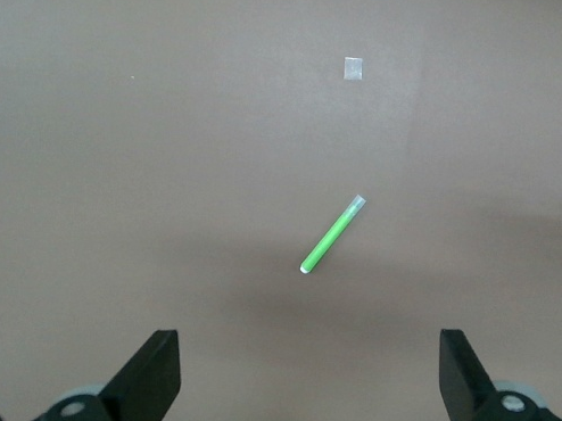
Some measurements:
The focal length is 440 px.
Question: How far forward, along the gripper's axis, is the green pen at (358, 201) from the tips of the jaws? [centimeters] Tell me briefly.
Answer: Roughly 45 cm ahead of the tips.

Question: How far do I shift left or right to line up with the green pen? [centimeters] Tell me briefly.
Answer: Best guess: 4 cm to the right.

